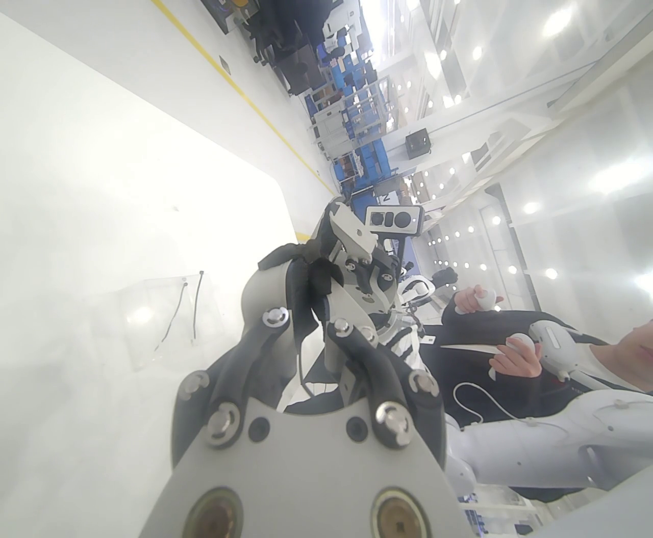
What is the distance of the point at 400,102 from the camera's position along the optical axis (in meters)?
5.474

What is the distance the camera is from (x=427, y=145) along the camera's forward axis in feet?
16.794

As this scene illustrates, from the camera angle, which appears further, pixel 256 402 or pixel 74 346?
pixel 74 346

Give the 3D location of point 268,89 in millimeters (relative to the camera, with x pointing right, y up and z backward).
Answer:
(-617, 2389, -3053)

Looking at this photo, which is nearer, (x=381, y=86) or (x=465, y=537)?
(x=465, y=537)

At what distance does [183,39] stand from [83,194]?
2.234 meters

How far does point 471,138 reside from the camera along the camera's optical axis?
5027 mm

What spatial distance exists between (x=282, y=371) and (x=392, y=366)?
0.043 m

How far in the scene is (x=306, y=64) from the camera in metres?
3.559

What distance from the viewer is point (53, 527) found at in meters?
0.170

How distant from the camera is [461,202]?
614.1 centimetres

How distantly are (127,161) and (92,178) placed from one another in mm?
61

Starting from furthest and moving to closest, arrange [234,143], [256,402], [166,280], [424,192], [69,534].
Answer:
1. [424,192]
2. [234,143]
3. [166,280]
4. [69,534]
5. [256,402]

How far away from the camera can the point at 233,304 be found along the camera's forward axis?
418 mm

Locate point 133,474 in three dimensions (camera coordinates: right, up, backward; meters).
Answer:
(-0.176, -0.202, -0.221)

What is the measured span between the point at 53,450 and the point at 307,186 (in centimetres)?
363.9

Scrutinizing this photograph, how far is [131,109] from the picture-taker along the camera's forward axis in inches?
13.34

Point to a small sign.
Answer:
[387,198]
